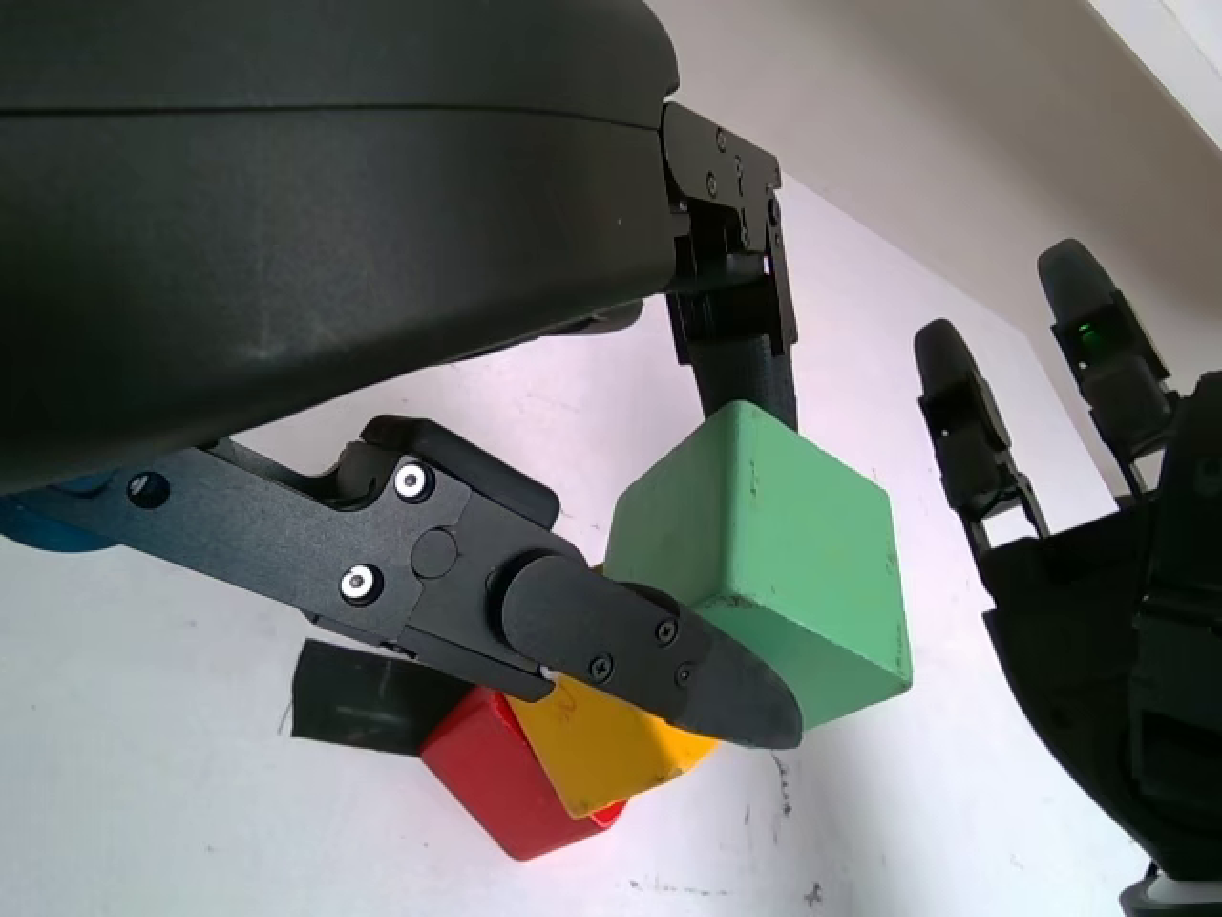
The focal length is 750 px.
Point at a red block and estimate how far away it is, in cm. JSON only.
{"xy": [478, 753], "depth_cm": 19.5}
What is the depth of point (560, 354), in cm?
33.2
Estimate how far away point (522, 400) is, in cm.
30.7
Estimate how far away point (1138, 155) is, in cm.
57.9
